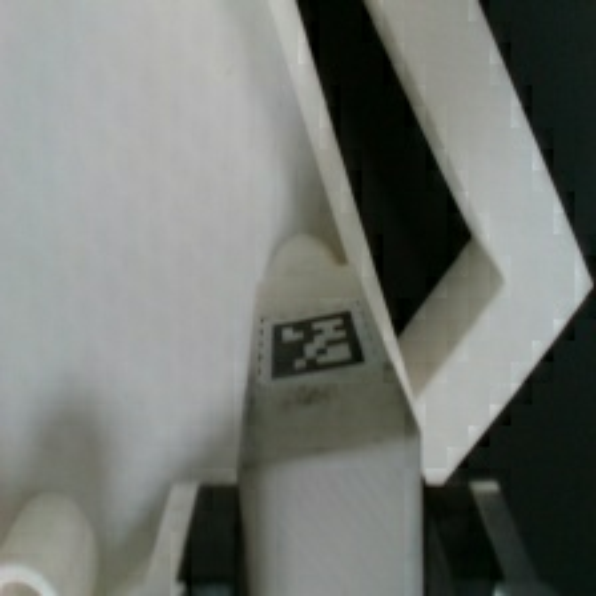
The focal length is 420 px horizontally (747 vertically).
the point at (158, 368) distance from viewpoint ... 13.7 cm.
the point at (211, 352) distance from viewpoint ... 13.5 cm.
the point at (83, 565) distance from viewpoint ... 16.4 cm.
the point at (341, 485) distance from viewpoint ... 6.7 cm.
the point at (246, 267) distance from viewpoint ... 13.0 cm.
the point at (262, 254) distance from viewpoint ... 12.9 cm.
